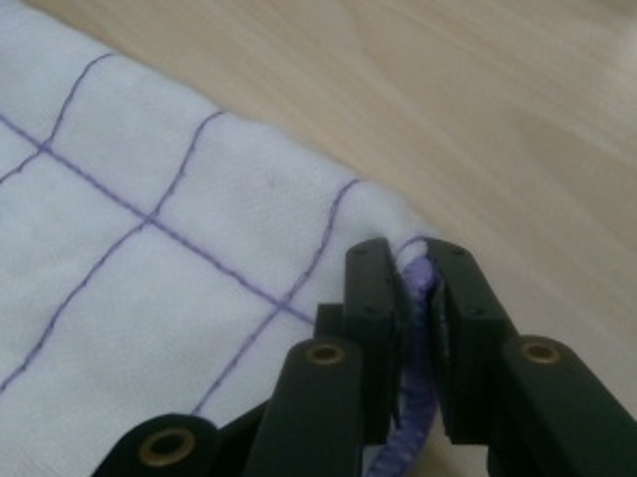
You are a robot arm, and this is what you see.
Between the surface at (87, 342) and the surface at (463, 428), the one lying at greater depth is the surface at (87, 342).
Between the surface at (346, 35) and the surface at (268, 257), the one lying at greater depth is the surface at (346, 35).
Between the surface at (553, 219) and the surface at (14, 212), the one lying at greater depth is the surface at (14, 212).
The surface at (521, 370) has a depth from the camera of 6.3 cm.
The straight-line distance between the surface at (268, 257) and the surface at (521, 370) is 7.1 cm.
